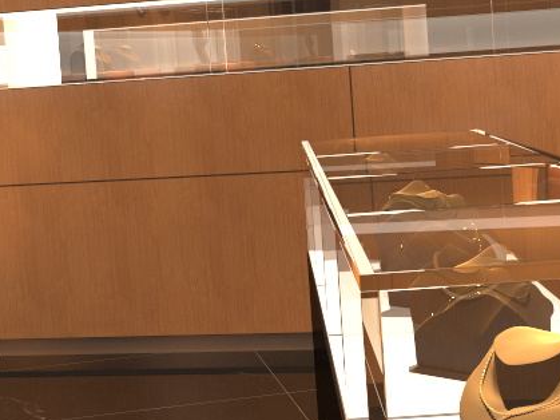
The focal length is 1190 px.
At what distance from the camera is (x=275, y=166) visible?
605 centimetres

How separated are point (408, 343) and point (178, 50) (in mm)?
4665

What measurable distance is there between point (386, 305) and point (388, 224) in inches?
17.1

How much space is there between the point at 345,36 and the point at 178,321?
1720 millimetres

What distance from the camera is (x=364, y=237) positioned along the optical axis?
1.84 meters

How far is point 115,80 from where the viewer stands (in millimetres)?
6138

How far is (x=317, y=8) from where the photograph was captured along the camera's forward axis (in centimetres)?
591

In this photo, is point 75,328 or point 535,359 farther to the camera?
point 75,328

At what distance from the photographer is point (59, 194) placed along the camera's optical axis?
20.6 ft

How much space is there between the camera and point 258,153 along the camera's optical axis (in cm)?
605

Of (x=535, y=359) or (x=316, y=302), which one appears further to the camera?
(x=316, y=302)

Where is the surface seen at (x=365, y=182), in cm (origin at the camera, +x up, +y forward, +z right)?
(6, 262, 19)

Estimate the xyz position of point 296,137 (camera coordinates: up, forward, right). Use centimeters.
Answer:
(37, 601, 8)

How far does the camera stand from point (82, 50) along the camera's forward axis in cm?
615

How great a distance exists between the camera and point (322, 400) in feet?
11.1

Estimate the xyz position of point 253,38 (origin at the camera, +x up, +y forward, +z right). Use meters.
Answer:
(0.87, 5.98, -0.14)

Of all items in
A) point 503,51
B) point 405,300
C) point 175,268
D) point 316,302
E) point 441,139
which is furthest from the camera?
point 175,268

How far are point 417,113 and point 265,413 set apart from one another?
5.60ft

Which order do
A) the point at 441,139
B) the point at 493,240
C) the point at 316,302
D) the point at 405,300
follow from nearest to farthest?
the point at 405,300
the point at 493,240
the point at 316,302
the point at 441,139

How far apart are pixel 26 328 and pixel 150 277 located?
0.76 metres

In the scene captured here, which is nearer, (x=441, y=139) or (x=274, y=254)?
(x=441, y=139)

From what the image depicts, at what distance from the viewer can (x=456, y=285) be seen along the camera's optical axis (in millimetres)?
1546

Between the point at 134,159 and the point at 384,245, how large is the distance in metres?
4.52
